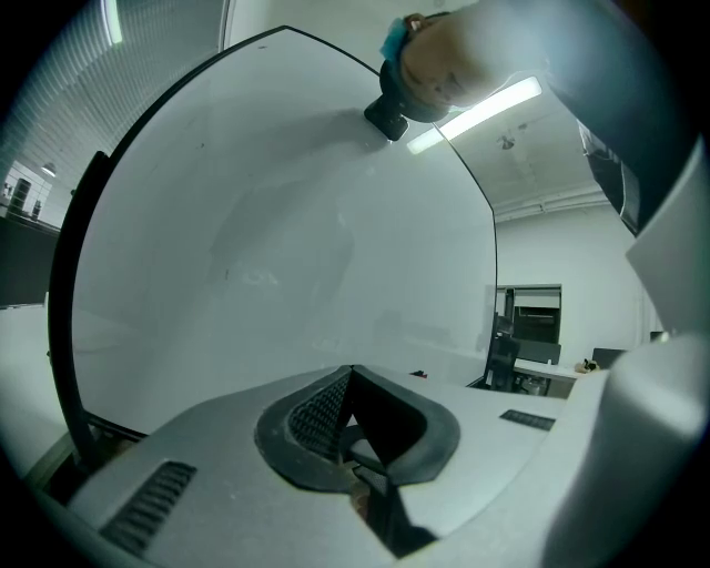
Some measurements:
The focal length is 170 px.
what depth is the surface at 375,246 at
241 millimeters
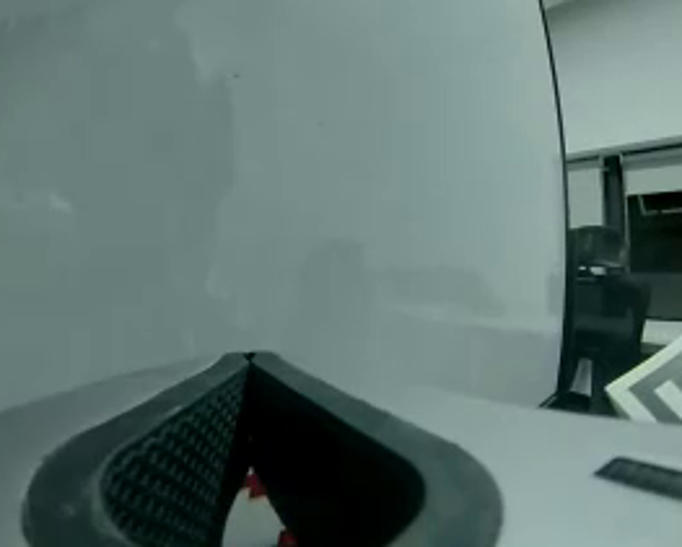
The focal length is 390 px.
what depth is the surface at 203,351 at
219 millimeters
